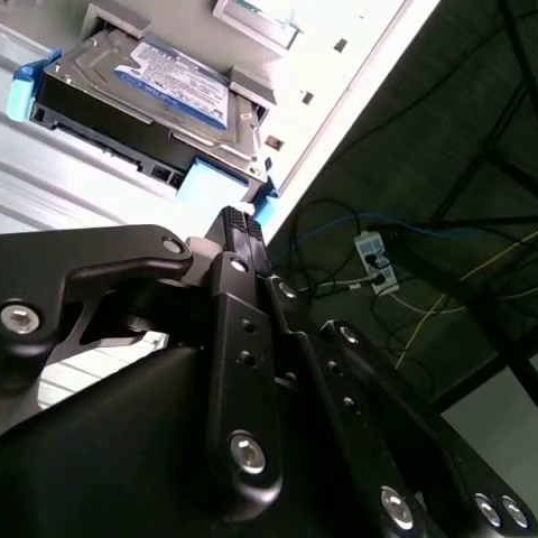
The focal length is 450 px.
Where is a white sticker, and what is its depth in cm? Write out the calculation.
Position in the image: (167, 75)
Edge pixels: (131, 55), (228, 107)
Size in pixels = √((228 - 131)² + (107 - 55)²) = 110 px
Physical size ≈ 5.8 cm
Depth = focal length · physical size / size in pixels = 450 · 5.8 / 110 = 23.7 cm
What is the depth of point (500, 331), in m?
1.227
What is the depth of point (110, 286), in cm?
9.9
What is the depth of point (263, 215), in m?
0.191
